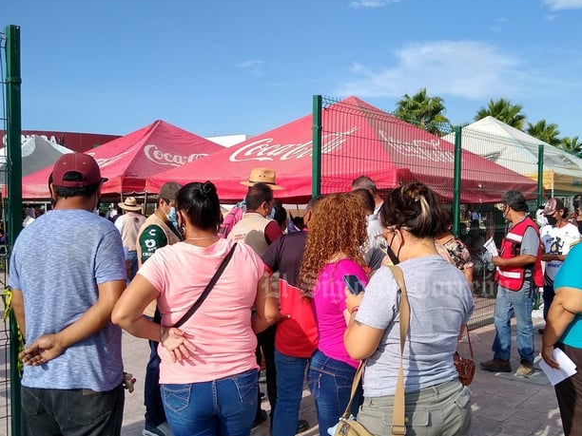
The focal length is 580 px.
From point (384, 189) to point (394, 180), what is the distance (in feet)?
2.59

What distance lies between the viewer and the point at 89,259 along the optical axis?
2442mm

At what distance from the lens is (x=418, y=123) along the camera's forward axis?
762 cm

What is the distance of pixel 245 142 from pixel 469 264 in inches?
221

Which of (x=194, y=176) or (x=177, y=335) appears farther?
(x=194, y=176)

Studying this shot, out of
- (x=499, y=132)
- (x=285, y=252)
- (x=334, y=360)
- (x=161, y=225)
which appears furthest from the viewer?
(x=499, y=132)

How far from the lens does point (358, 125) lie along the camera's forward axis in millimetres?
6512

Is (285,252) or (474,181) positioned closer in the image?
(285,252)

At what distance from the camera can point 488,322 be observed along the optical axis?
8612 millimetres

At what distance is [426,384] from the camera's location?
7.34 feet

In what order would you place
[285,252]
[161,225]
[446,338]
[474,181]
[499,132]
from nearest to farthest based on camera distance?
[446,338], [285,252], [161,225], [474,181], [499,132]

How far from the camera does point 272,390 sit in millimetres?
4529

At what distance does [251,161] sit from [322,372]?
570cm

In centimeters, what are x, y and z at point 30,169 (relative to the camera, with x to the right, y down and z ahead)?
(-624, -116, 1424)

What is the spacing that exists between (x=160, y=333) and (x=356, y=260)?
3.56ft

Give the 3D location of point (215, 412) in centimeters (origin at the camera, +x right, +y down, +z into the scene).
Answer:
(-32, 83, 246)

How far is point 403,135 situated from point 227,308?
532 centimetres

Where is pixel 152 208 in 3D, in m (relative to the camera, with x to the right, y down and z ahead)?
(-4.21, -0.29, 17.87)

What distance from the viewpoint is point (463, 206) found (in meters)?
8.43

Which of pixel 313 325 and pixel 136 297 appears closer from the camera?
pixel 136 297

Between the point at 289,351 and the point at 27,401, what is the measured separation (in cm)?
142

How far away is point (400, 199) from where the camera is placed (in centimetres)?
234

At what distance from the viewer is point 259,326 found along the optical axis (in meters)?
2.80
